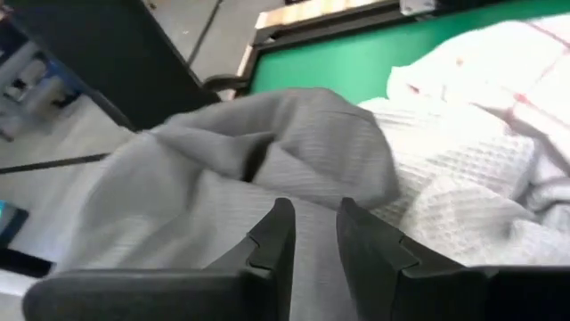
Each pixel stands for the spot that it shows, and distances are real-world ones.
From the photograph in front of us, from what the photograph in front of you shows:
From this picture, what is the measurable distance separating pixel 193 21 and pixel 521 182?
3.442m

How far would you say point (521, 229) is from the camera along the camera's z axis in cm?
20.7

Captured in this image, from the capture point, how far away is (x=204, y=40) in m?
2.707

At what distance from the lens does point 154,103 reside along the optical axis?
71.33 inches

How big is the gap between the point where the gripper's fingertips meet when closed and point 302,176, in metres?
0.073

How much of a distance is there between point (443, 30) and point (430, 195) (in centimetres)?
35.4

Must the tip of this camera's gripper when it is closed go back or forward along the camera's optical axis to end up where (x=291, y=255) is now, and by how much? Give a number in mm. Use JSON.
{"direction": "back", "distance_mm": 24}

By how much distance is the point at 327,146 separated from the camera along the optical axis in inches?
7.77

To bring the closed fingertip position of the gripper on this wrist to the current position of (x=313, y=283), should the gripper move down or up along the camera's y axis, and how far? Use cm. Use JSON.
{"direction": "down", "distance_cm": 4.1}

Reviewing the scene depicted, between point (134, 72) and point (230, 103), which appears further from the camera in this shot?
point (134, 72)

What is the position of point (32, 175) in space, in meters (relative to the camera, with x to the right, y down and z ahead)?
(-2.054, 0.097, 2.296)

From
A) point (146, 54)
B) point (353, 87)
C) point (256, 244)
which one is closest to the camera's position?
point (256, 244)

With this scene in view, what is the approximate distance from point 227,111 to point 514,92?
25.4 cm

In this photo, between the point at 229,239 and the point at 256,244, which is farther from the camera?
the point at 229,239

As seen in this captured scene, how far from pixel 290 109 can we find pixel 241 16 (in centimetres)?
287.8

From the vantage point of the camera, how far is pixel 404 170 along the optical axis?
0.284 m

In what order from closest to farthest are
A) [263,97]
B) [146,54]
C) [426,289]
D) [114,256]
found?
1. [426,289]
2. [114,256]
3. [263,97]
4. [146,54]

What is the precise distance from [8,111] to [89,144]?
884mm

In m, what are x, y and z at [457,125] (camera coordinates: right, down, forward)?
(0.159, -0.035, 0.267)

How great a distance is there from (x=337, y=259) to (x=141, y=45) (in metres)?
1.767

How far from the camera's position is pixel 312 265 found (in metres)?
0.149

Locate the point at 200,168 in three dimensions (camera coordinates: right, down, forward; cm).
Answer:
(-7.0, 0.4, 23.2)

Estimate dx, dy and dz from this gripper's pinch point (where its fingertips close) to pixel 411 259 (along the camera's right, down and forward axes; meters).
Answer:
(0.017, 0.002, -0.048)

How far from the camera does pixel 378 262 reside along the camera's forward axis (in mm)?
68

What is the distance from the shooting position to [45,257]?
1.689 metres

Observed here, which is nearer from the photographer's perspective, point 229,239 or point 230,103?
point 229,239

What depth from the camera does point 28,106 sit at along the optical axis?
2.568 meters
